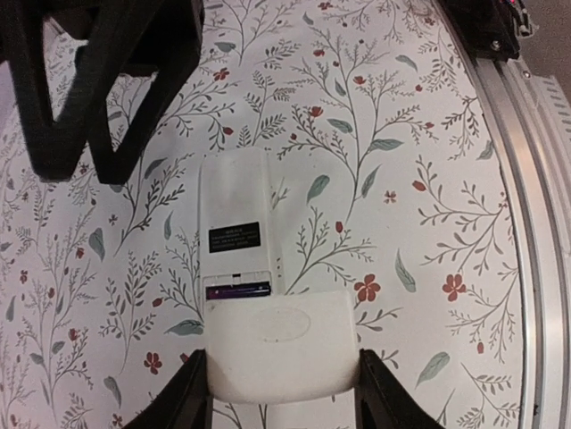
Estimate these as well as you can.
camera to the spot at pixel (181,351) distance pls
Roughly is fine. 20 centimeters.
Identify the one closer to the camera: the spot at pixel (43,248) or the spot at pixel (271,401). The closer one is the spot at pixel (271,401).
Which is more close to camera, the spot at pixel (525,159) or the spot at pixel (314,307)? The spot at pixel (314,307) sits closer.
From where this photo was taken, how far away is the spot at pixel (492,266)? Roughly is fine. Maybe 18 centimeters.
